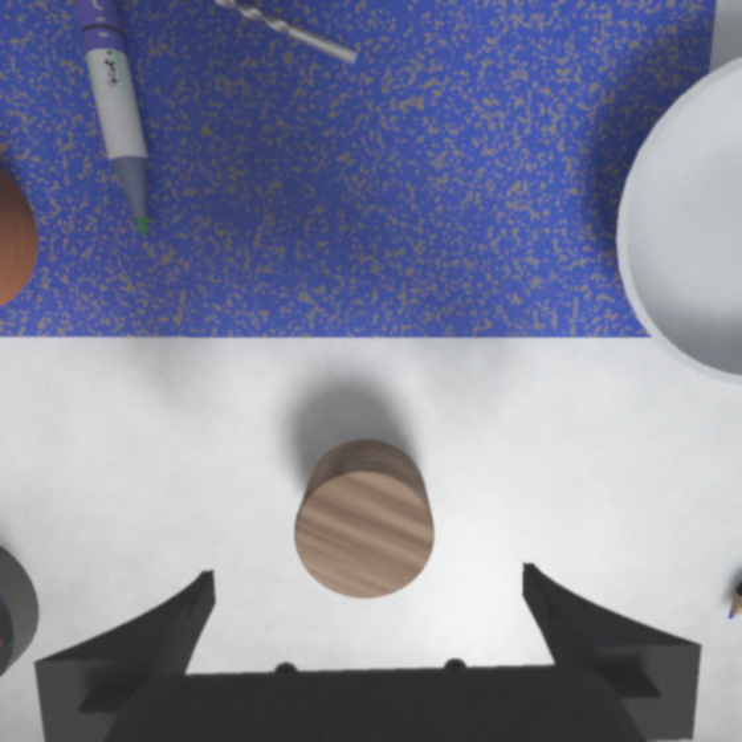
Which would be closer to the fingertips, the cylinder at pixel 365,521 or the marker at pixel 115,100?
The cylinder
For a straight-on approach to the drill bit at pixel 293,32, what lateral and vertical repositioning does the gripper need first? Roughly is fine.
2 centimetres to the left; 17 centimetres up
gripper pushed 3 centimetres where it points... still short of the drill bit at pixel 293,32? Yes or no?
Yes
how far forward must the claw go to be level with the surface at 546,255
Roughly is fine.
4 centimetres
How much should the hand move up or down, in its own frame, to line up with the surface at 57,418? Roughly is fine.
4 centimetres up
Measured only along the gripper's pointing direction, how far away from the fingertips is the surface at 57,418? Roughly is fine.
5 centimetres
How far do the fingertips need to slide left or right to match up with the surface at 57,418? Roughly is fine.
12 centimetres to the left
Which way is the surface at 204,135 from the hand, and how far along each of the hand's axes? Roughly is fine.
6 centimetres to the left; 14 centimetres up; 5 centimetres forward
